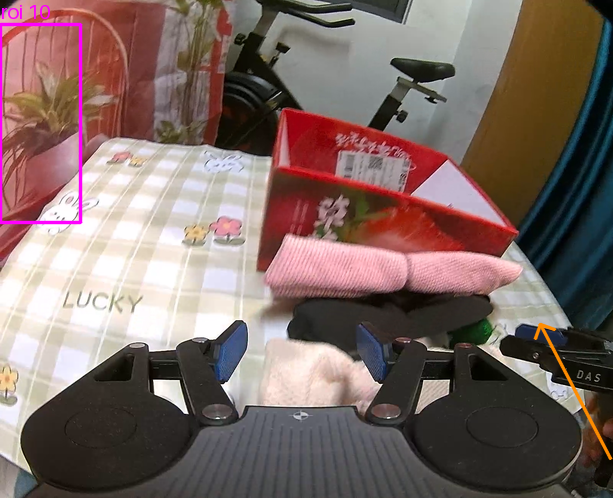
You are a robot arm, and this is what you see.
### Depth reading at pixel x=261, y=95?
It's about 979 mm away.

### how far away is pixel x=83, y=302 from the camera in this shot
Somewhere near 227 mm.

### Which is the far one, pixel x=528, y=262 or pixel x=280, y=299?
Pixel x=528, y=262 lies farther out.

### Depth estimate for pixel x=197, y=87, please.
The depth is 741 mm.

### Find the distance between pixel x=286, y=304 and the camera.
The camera is 294 mm from pixel x=286, y=304.

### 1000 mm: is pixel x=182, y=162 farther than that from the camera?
No

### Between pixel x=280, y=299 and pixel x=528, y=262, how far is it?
582 mm or so.

